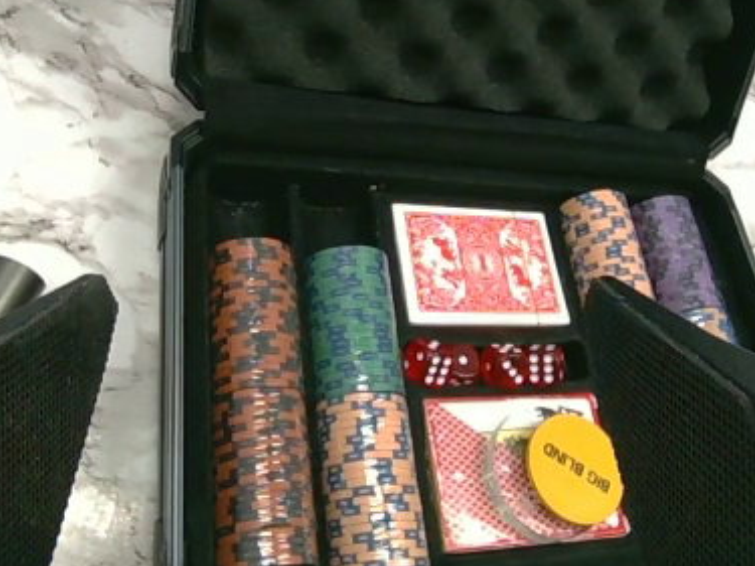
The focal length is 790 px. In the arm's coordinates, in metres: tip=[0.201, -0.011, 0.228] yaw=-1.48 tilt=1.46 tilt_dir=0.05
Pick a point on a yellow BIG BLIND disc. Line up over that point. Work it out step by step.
Yellow BIG BLIND disc: at (574, 476)
Going straight down, the gripper lands at: (203, 492)
Offset right in the image ~ 0.160 m
Offset up in the image ~ 0.019 m
Image right, in the arm's axes = (cos(yaw), sin(yaw)) = (cos(-1.48), sin(-1.48)) = (0.091, -0.996)
Image up, in the arm's axes = (-sin(yaw), cos(yaw)) = (0.996, 0.091)
Move = offset right * image right + offset up * image up = 0.160 * (0.091, -0.996) + 0.019 * (0.996, 0.091) = (0.033, -0.158) m
Target = tip + move = (0.201, -0.011) + (0.033, -0.158) = (0.234, -0.169) m
Length of the move = sqrt(0.033**2 + (-0.158)**2) = 0.161 m
Lined up before the move (within 0.02 m)? 0.161 >= 0.02, so no
